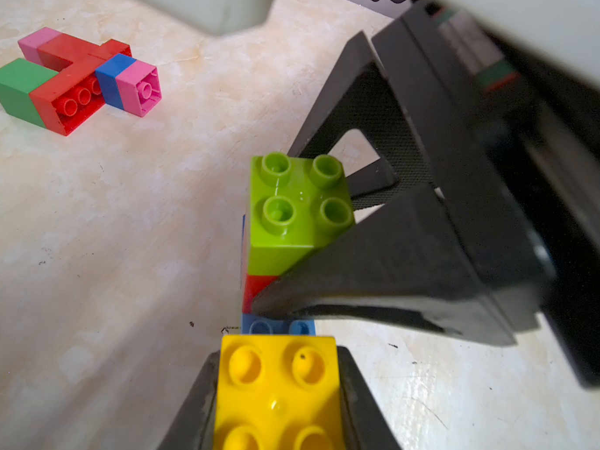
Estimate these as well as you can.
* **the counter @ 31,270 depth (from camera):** 16.4 cm
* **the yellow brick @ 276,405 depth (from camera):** 7.6 cm
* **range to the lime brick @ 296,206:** 8.6 cm
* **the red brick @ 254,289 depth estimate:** 10.3 cm
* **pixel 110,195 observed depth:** 20.1 cm
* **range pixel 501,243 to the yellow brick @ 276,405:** 6.0 cm
